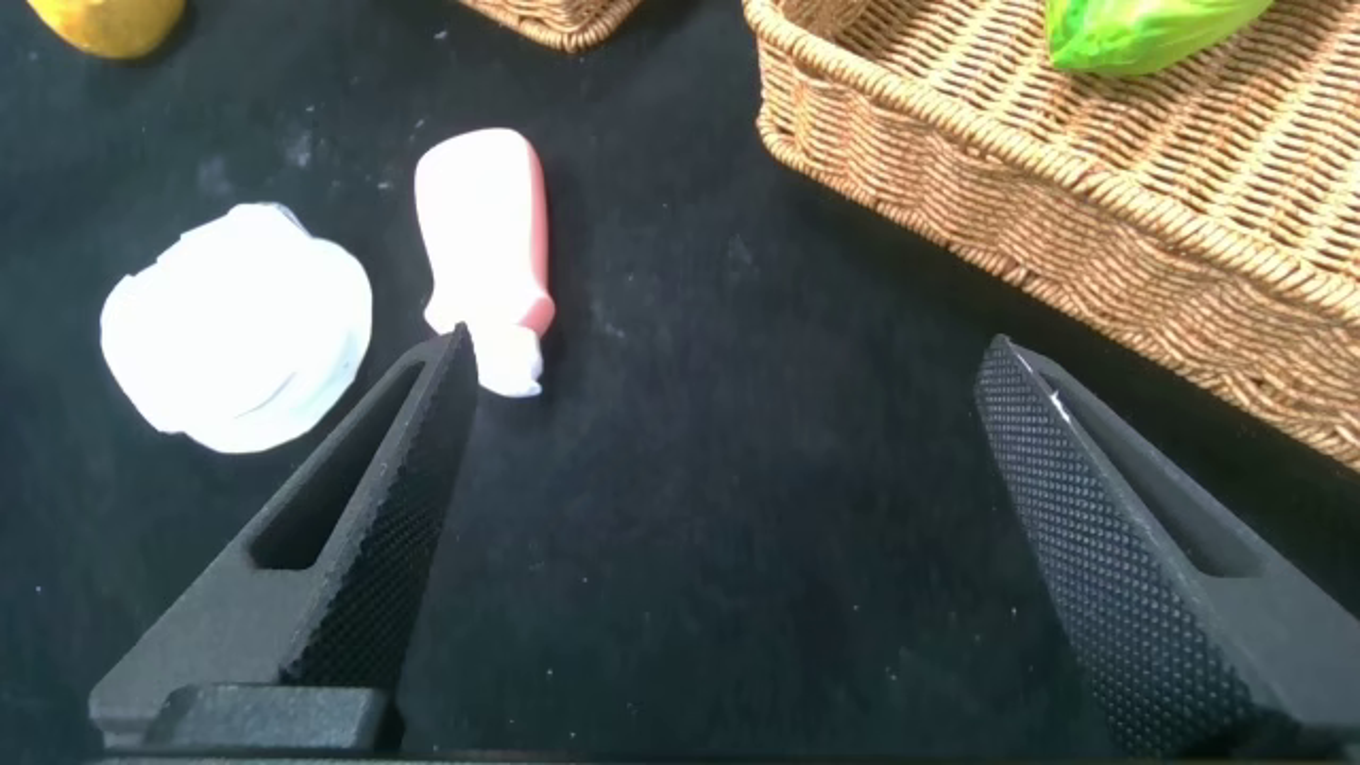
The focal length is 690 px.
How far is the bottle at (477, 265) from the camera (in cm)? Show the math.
True span ~ 4.8 cm
Edge pixels: (432, 269), (546, 259)
Apparent span = sqrt((546 - 432)**2 + (269 - 259)**2) = 114 px
Distance from the camera = focal length * true span / apparent span = 690 * 4.8 / 114 = 29.1 cm
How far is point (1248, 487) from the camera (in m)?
0.219
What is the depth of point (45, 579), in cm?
28.9
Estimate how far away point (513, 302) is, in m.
0.264
